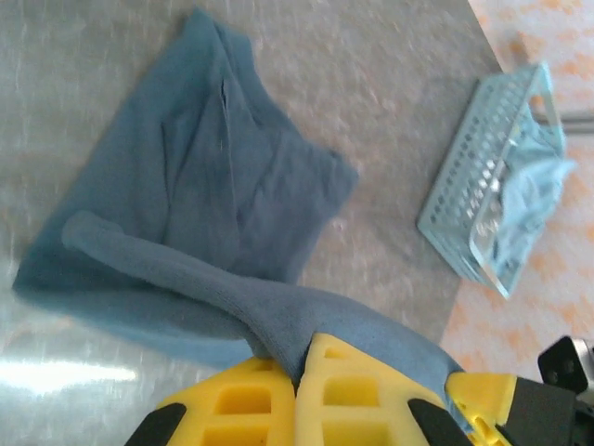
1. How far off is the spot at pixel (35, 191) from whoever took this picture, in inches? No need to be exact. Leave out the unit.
9
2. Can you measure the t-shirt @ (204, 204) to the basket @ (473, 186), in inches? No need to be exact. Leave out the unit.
14
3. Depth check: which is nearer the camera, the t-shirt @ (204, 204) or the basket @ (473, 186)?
t-shirt
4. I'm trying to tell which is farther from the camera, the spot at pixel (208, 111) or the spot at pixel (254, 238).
spot at pixel (254, 238)
